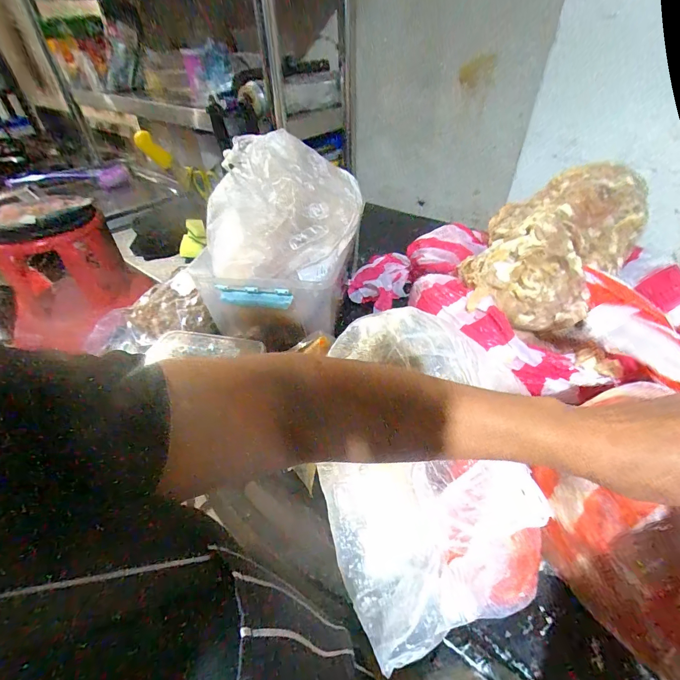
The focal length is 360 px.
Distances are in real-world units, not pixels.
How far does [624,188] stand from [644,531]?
1.262 feet

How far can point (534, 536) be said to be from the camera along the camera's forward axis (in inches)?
12.22

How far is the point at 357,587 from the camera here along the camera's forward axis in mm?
318

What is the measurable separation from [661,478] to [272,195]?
0.469 m

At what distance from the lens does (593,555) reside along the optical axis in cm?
29.4

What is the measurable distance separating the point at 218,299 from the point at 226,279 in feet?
0.122

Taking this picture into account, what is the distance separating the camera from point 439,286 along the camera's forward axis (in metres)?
0.503

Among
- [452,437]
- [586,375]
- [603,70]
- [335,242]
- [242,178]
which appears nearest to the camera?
[452,437]

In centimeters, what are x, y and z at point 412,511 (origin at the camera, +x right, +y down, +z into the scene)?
(6.4, 15.3, 32.5)

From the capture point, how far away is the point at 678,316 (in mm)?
404

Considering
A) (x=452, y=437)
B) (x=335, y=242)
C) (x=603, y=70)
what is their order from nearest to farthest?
(x=452, y=437), (x=335, y=242), (x=603, y=70)

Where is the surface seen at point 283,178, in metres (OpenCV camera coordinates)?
(-0.075, -0.215, 0.485)

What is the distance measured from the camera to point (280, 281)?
507 millimetres

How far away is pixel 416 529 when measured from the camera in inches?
12.62

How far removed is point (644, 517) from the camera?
0.265 m

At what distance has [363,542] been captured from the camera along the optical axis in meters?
0.331

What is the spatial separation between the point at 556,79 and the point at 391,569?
0.901 metres

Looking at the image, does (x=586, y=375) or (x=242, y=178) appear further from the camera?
(x=242, y=178)

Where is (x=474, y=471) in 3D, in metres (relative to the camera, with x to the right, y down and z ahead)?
(0.119, 0.117, 0.323)

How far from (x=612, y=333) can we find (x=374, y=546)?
289 mm

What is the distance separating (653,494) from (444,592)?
6.62 inches

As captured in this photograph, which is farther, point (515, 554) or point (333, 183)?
point (333, 183)

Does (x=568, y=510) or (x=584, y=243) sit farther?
(x=584, y=243)
